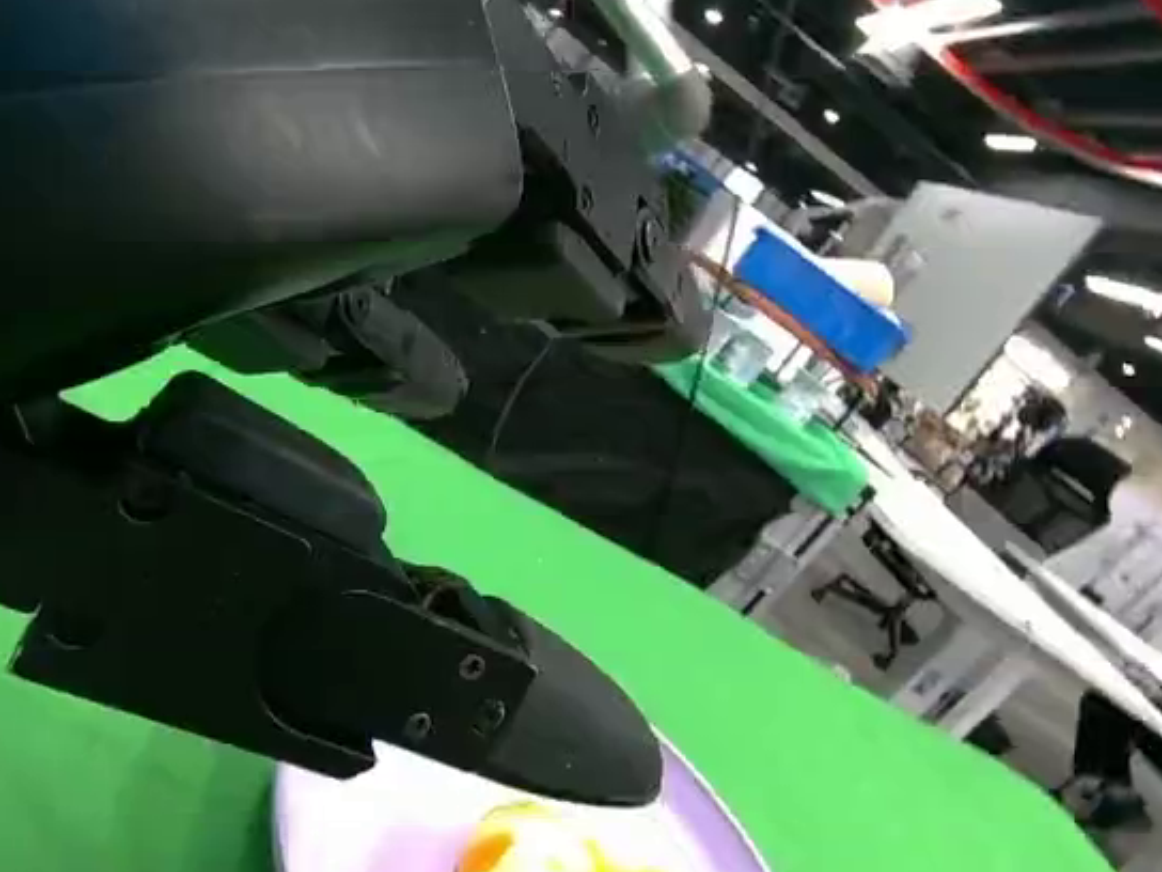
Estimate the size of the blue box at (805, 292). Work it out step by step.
Actual span ≈ 23.5 cm
Edges: (748, 250), (890, 356)
Apparent span = sqrt((890 - 748)^2 + (356 - 250)^2) = 177 px
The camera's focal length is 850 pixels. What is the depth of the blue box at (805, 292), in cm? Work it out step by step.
Distance = focal length * actual span / apparent span = 850 * 23.5 / 177 = 112.9 cm
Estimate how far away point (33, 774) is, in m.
0.208
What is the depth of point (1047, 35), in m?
4.845
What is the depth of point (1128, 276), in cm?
537.8
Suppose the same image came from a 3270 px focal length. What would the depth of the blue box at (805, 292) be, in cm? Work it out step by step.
Distance = focal length * actual span / apparent span = 3270 * 23.5 / 177 = 434.2 cm
